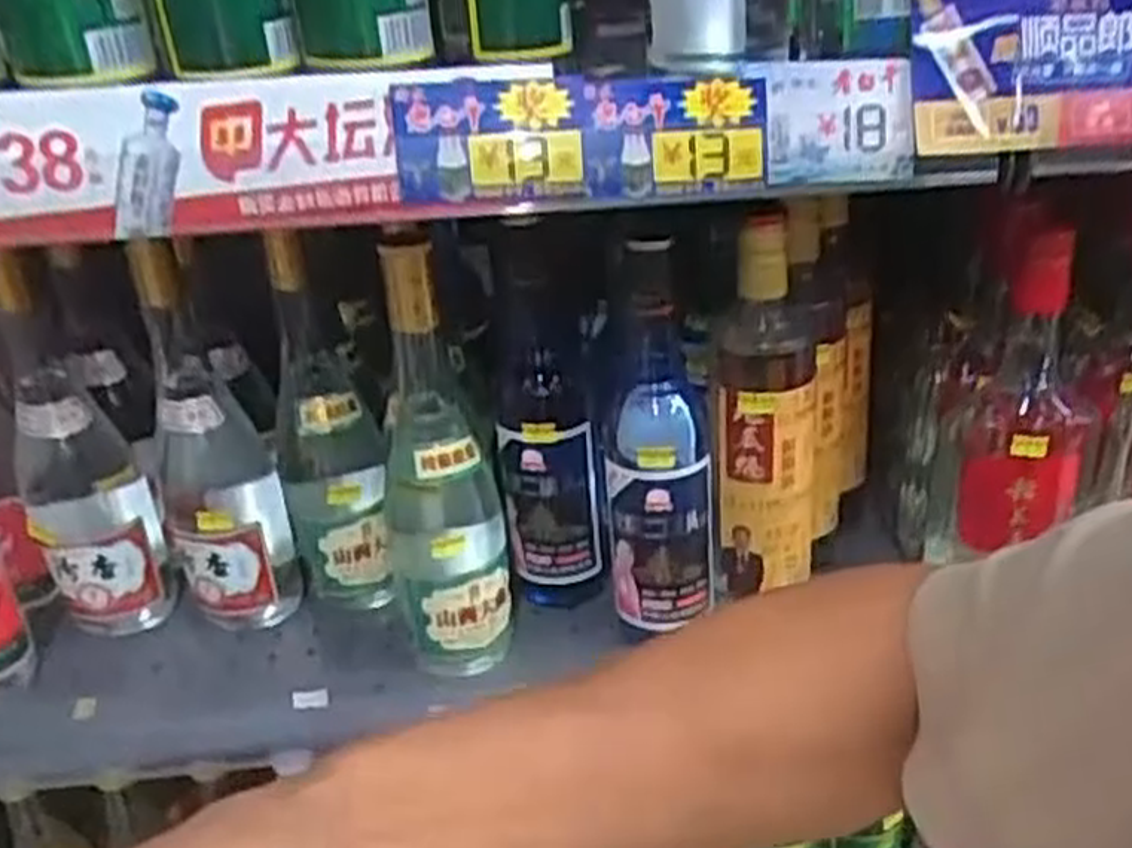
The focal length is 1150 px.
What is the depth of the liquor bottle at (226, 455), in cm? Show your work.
Opposite edges: (159, 239), (251, 628)
Real size: about 25.5 cm
Apparent size = sqrt((251 - 159)^2 + (628 - 239)^2) = 400 px
Depth = focal length * real size / apparent size = 1150 * 25.5 / 400 = 73.3 cm
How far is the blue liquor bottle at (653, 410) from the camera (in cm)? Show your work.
Opposite edges: (646, 236), (668, 631)
Real size: about 23.8 cm
Apparent size = sqrt((668 - 646)^2 + (631 - 236)^2) = 396 px
Depth = focal length * real size / apparent size = 1150 * 23.8 / 396 = 69.1 cm
